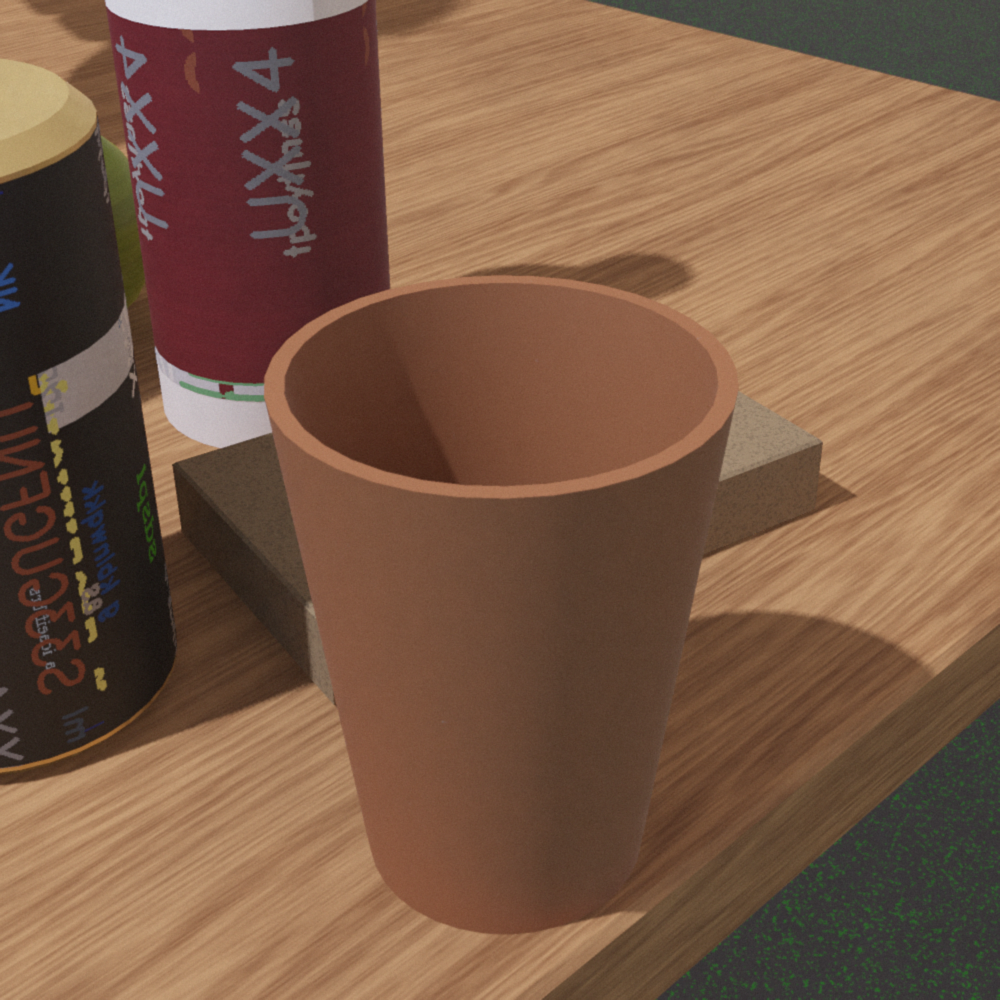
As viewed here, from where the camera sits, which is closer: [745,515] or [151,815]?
[151,815]

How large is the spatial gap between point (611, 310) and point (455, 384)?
31 mm

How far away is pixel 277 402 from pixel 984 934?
1384mm

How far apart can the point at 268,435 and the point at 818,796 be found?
0.152 meters

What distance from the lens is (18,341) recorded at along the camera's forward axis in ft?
0.826

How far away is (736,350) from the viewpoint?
0.446 metres

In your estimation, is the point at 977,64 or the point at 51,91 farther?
the point at 977,64

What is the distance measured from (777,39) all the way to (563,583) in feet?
13.129

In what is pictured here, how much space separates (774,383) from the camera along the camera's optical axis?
1.406 feet

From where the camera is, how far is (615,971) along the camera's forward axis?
0.880 feet

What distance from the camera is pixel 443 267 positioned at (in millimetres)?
498

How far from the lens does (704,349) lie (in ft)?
0.783

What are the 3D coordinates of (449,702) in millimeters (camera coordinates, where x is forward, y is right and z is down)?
(228, -7, 30)

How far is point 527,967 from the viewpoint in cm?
25.6

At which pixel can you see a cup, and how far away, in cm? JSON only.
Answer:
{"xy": [502, 592], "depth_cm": 21.3}

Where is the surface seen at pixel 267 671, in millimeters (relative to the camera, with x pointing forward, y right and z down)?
(323, -49, 36)

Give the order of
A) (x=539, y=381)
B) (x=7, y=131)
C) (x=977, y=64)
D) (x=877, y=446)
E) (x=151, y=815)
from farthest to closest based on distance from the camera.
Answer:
(x=977, y=64) > (x=877, y=446) > (x=151, y=815) > (x=539, y=381) > (x=7, y=131)

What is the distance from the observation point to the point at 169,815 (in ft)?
0.941
